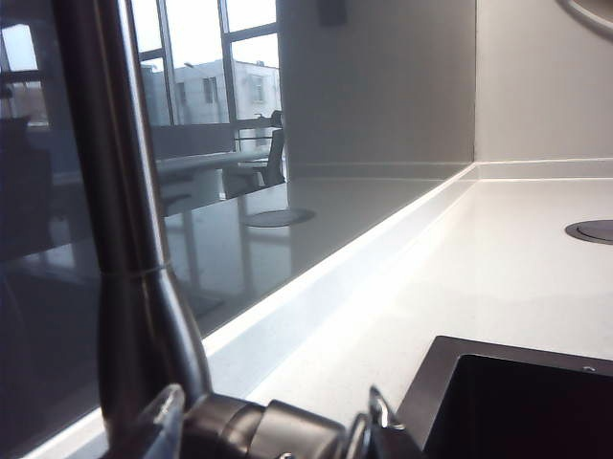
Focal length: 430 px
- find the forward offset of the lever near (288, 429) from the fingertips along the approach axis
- Approx. 2.7 cm.
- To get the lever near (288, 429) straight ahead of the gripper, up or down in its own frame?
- Down.
